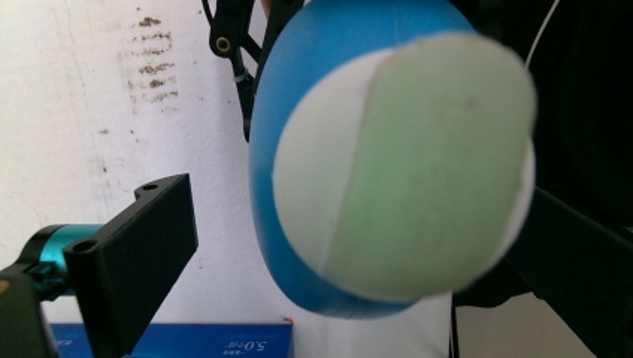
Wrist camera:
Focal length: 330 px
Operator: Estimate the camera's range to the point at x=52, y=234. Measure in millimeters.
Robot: Close to 76mm.
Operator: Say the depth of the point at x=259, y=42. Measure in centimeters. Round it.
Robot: Roughly 25cm from the viewpoint.
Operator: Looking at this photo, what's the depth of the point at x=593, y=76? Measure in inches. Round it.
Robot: It's roughly 10in from the lens.
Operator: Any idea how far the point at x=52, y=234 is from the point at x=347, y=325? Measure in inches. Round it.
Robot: Just about 11in.
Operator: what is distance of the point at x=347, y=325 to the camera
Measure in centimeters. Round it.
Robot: It's 30cm away.
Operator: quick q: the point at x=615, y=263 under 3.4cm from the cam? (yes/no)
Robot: no
